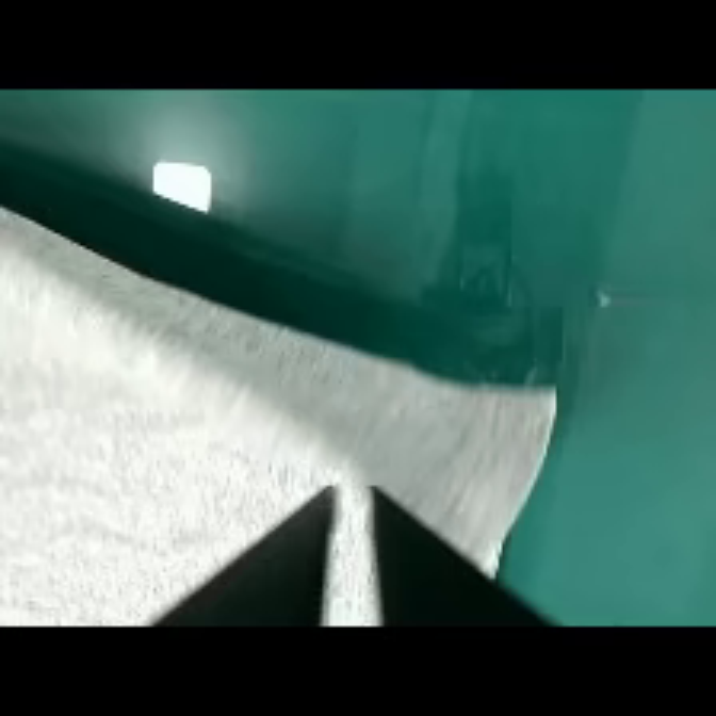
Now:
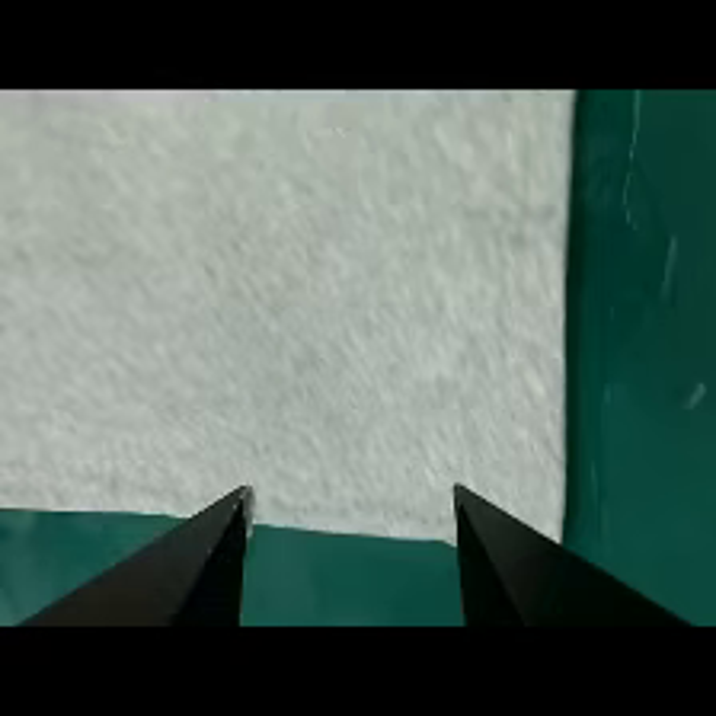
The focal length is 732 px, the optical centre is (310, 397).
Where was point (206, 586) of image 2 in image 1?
on the gripper
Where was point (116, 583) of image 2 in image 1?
on the gripper
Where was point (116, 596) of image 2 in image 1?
on the gripper
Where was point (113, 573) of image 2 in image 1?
on the gripper
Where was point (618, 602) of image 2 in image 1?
on the gripper
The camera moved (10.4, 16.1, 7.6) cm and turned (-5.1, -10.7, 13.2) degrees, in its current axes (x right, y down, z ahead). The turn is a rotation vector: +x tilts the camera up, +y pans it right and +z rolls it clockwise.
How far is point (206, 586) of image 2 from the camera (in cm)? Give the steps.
Same point in image 1: it moves with the camera, so can't triangulate
Depth ≈ 13.1 cm
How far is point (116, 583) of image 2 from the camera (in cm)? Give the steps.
Same point in image 1: it moves with the camera, so can't triangulate
Depth ≈ 11.5 cm
